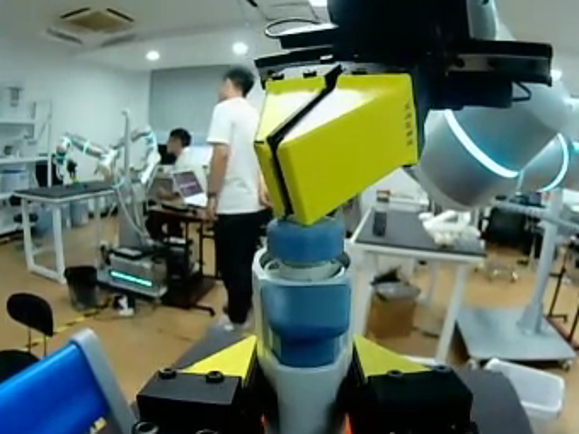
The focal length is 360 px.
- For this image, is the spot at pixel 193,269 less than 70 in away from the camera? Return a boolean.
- False
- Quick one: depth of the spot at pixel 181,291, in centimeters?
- Its depth is about 270.0 cm.
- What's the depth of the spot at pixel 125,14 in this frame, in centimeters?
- The spot at pixel 125,14 sits about 318.4 cm away.
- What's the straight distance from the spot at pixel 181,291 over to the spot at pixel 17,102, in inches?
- approx 128.1 in
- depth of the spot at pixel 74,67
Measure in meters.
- That's 4.340 m.
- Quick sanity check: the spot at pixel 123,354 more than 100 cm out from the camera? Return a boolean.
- True
